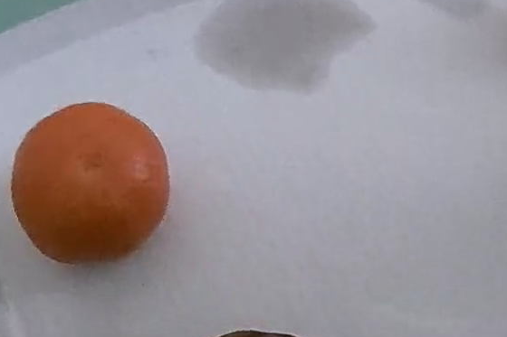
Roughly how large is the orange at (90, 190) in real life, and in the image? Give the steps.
Real span ≈ 3.7 cm
Edge pixels: (83, 103), (96, 261)
Span in pixels = √((96 − 83)² + (261 − 103)²) = 159 px
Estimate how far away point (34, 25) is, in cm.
15.9
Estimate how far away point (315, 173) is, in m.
0.153
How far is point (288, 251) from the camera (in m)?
0.143
